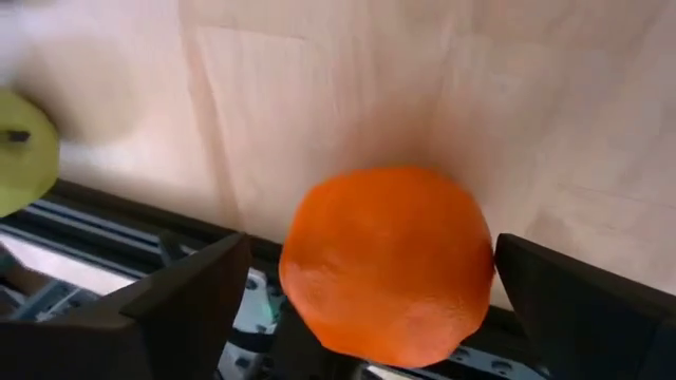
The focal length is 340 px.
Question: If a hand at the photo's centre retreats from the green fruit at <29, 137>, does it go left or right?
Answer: right

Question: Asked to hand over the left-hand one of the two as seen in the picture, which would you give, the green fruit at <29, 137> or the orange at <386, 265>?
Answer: the green fruit

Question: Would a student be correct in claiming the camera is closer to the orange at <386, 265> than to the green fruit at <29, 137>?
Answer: yes

